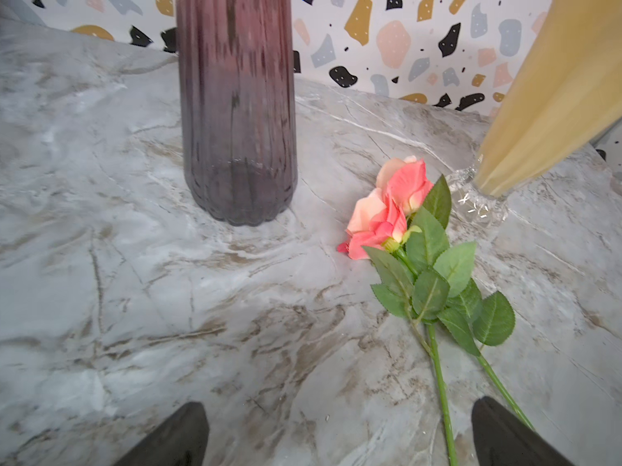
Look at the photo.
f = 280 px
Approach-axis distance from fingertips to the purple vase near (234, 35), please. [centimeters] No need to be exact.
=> 14 cm
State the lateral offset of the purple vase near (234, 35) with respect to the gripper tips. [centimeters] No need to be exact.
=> 6 cm to the left
